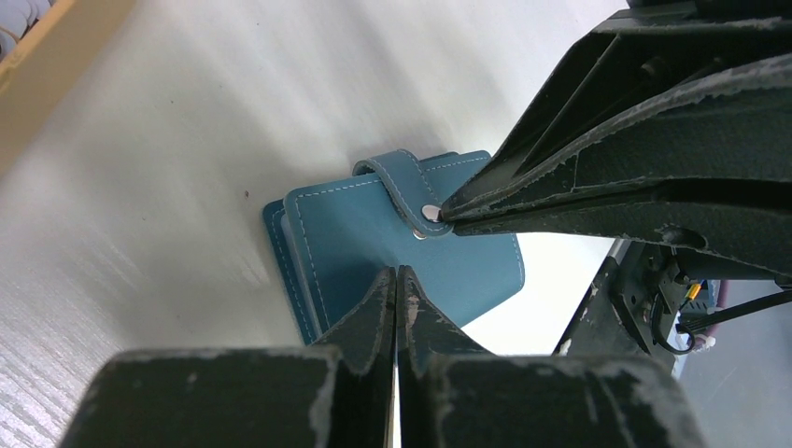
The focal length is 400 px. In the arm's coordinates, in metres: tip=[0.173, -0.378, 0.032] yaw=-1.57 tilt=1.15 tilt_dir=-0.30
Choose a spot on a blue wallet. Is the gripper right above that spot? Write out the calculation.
Blue wallet: at (350, 229)
Where the gripper would land: (364, 278)
Offset right in the image ≈ -0.018 m
Offset up in the image ≈ 0.016 m
Image right, in the arm's axes = (cos(yaw), sin(yaw)) = (cos(-1.57), sin(-1.57)) = (0.001, -1.000)
Image up, in the arm's axes = (-sin(yaw), cos(yaw)) = (1.000, 0.001)
Move = offset right · image right + offset up · image up = -0.018 · (0.001, -1.000) + 0.016 · (1.000, 0.001) = (0.016, 0.018) m
New position = tip + move = (0.173, -0.378) + (0.016, 0.018) = (0.189, -0.360) m
Distance to move = √(0.016² + 0.018²) = 0.024 m
Lined up (within 0.02 m)? 0.024 ≥ 0.02, so no
